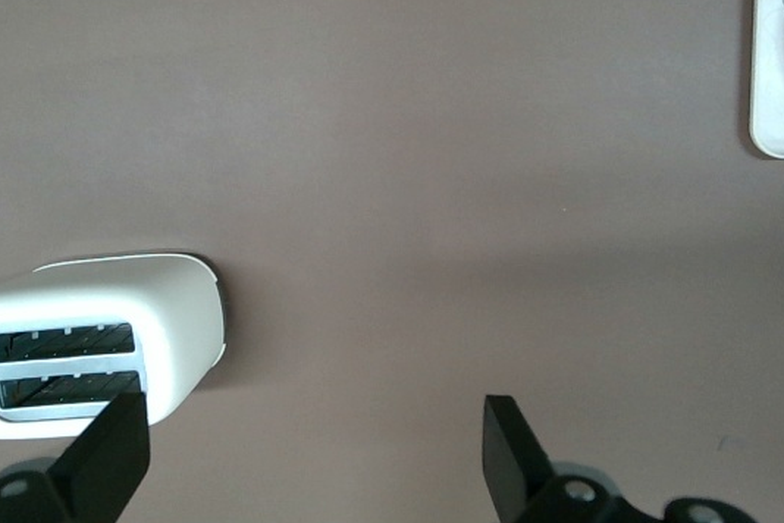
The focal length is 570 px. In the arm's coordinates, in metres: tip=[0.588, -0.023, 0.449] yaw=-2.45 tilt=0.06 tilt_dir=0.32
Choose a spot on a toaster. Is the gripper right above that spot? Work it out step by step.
Toaster: pixel (69, 347)
Where the gripper would land: (365, 243)
Gap right in the image ≈ -0.257 m
Gap up in the image ≈ -0.074 m
Image right, in the arm's axes = (cos(yaw), sin(yaw)) = (cos(-2.45), sin(-2.45)) = (-0.770, -0.638)
Image up, in the arm's axes = (-sin(yaw), cos(yaw)) = (0.638, -0.770)
Move = gap right · image right + gap up · image up = -0.257 · (-0.770, -0.638) + (-0.074) · (0.638, -0.770) = (0.151, 0.221) m
New position = tip + move = (0.588, -0.023) + (0.151, 0.221) = (0.739, 0.198) m
Length of the move = √(0.151² + 0.221²) = 0.268 m
Lined up (within 0.02 m)? 0.268 ≥ 0.02, so no
